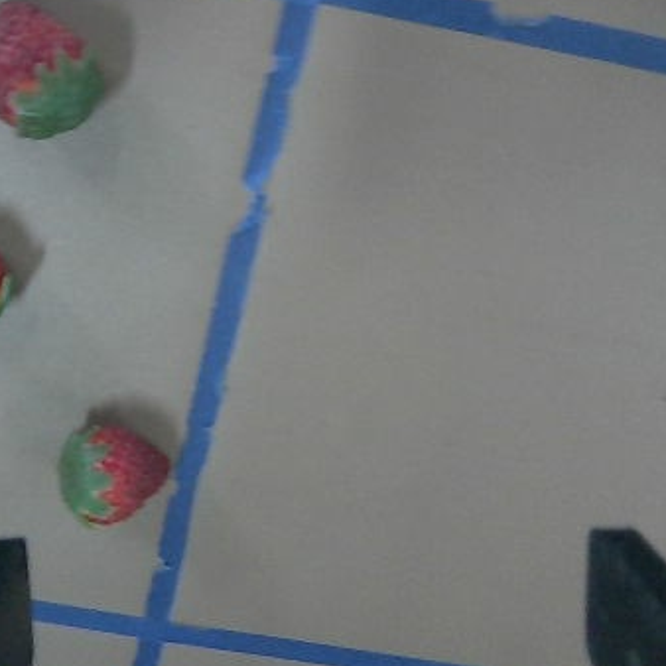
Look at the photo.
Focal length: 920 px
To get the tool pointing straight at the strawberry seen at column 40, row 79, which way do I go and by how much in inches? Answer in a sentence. Move the gripper 2.5 inches left and 3.4 inches up.
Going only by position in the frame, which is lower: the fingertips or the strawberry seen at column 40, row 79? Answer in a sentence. In the frame, the fingertips appear lower than the strawberry seen at column 40, row 79.
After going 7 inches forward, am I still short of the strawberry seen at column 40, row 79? No
